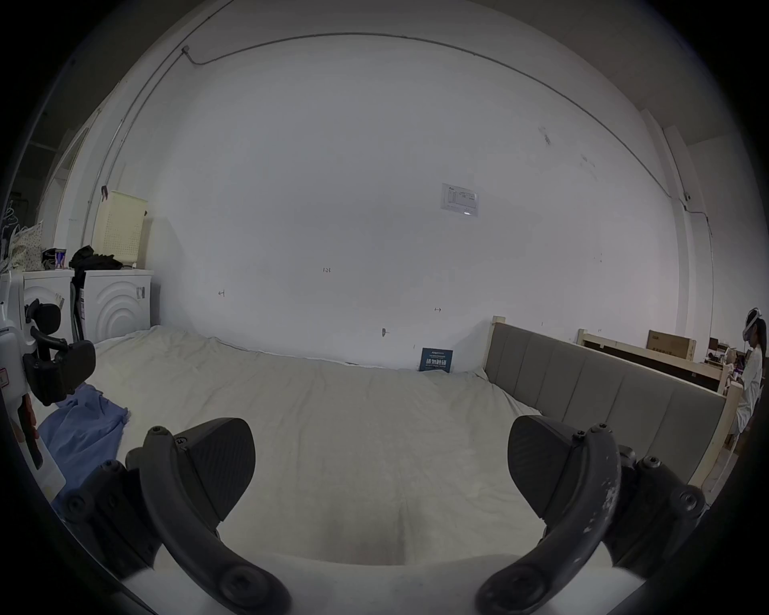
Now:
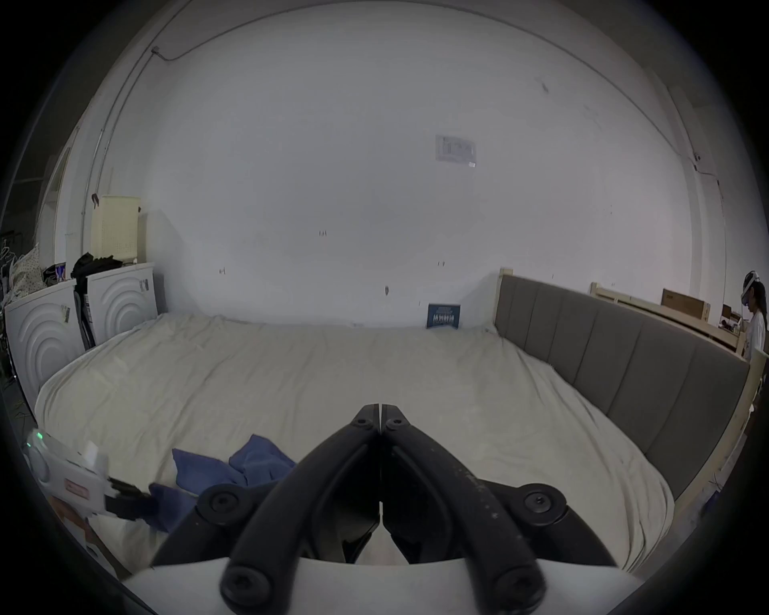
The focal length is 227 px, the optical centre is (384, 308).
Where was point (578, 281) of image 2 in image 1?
[566, 328]
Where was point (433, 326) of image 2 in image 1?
[426, 369]
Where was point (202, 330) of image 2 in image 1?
[197, 350]
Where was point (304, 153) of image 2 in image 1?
[315, 188]
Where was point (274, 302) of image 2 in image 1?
[271, 332]
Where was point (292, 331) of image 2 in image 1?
[289, 364]
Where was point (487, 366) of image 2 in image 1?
[479, 411]
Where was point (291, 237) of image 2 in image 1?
[294, 270]
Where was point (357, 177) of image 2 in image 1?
[364, 218]
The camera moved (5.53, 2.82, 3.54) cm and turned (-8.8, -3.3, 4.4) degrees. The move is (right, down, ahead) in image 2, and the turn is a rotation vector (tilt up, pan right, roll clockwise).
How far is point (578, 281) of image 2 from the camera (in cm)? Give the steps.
Match in image 1: (566, 328)
Lens distortion: too large to triangulate
Depth: about 115.7 cm
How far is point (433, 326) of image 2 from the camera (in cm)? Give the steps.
Match in image 1: (426, 369)
Lens distortion: small
With the camera's turn undone = (426, 369) rotated by (8.8, 3.3, -4.4) degrees = (442, 330)
Shift in x = 442 - 433 = 9 px, too small to triangulate
Depth: about 119.1 cm
